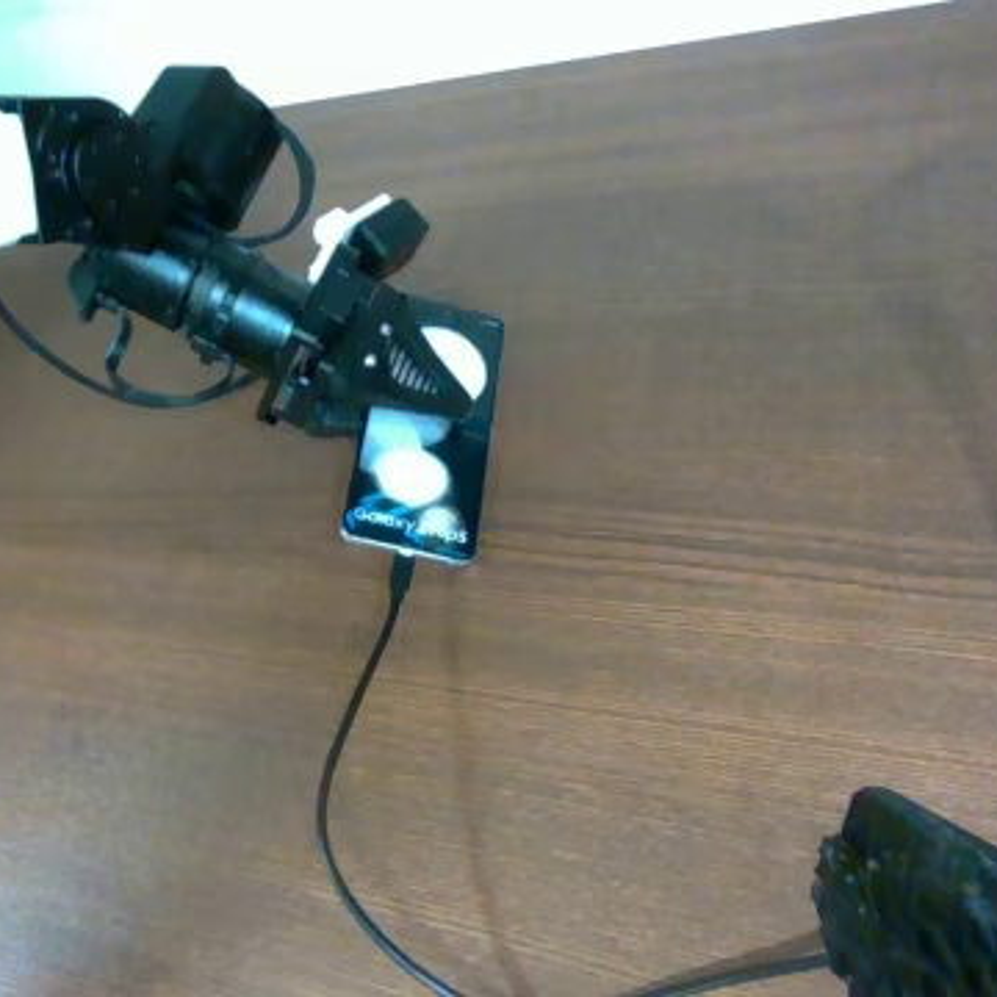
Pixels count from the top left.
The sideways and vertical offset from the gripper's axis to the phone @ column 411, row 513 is 0.1cm left and 13.7cm down.
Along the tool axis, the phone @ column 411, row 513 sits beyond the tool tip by 36.3cm.
